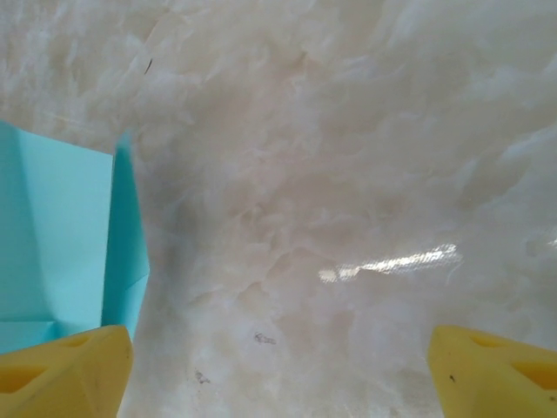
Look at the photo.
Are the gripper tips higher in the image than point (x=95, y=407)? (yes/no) yes
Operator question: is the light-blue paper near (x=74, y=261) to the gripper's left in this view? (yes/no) yes
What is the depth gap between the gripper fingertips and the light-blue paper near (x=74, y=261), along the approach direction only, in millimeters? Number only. 63
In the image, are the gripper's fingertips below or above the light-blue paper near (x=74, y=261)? below
